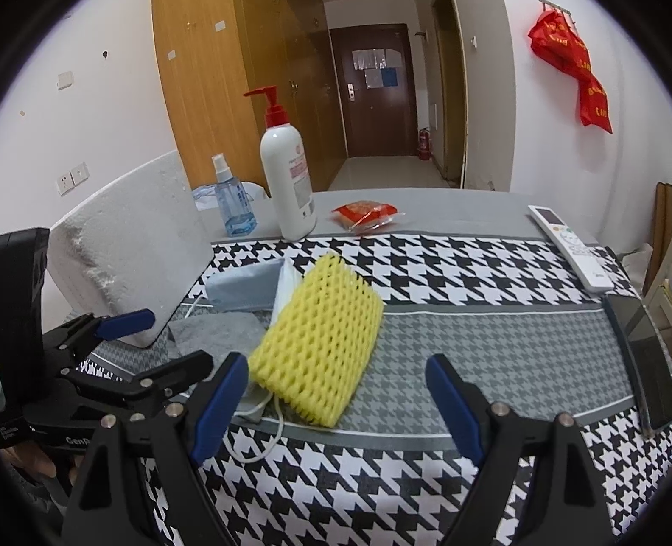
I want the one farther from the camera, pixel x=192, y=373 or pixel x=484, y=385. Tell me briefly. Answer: Pixel x=484, y=385, it's more distant.
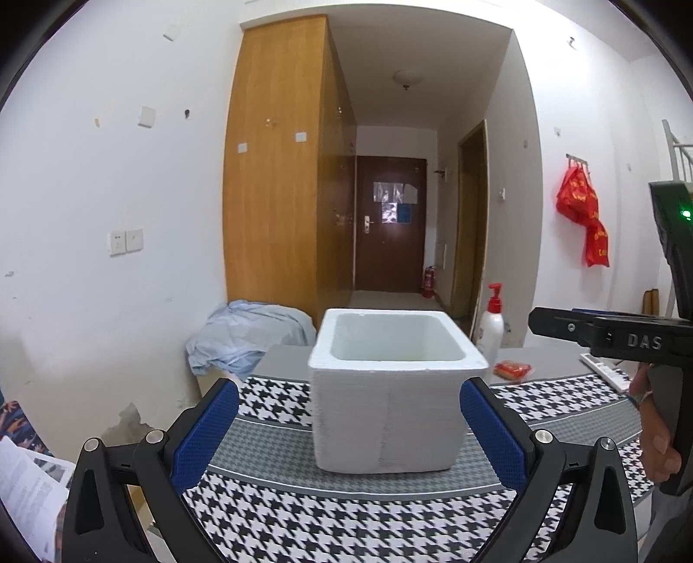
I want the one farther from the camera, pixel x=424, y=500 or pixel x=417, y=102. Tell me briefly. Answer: Pixel x=417, y=102, it's more distant.
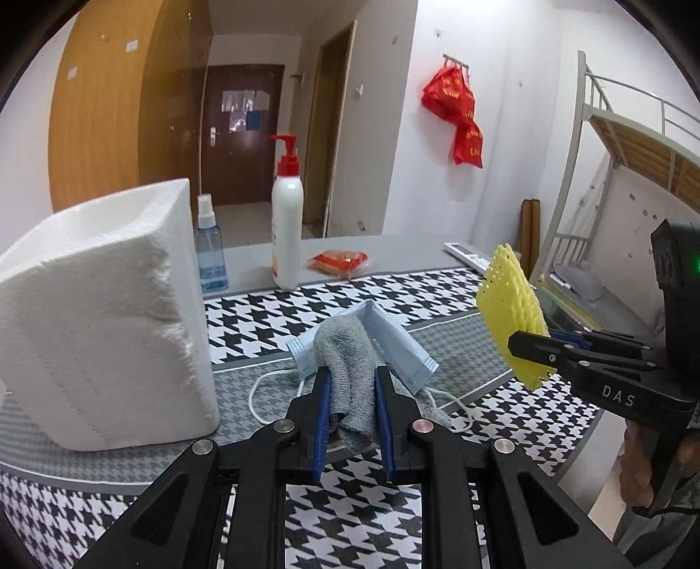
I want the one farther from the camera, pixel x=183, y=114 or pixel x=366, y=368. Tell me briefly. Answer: Pixel x=183, y=114, it's more distant.
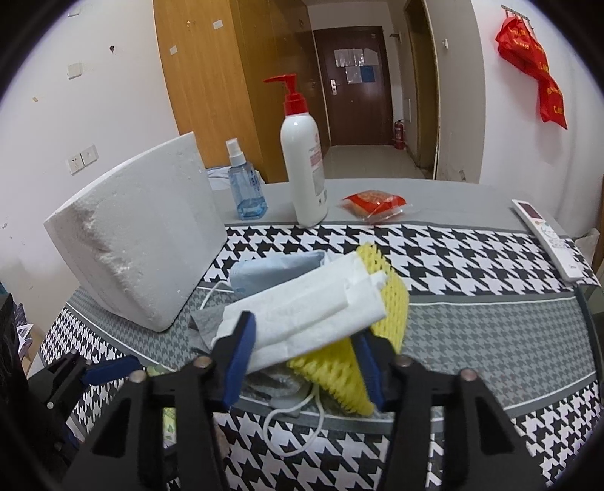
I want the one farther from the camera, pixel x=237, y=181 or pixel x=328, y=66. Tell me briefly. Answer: Pixel x=328, y=66, it's more distant.
